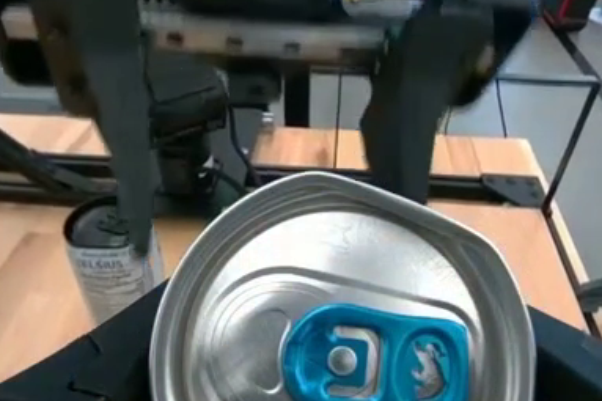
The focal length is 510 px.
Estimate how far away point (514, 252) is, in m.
0.441
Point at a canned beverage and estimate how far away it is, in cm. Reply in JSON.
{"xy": [345, 342], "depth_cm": 7.1}
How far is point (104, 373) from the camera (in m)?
0.064
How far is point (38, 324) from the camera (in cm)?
45.2
